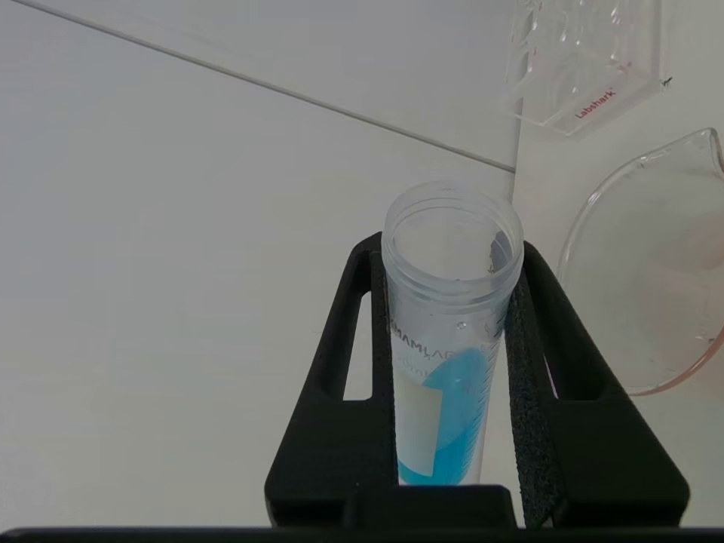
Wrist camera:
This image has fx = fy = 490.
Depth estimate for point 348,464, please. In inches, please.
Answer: That's 2.7 inches.
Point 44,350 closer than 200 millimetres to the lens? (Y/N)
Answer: N
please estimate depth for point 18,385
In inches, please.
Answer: The camera is 13.2 inches from point 18,385.
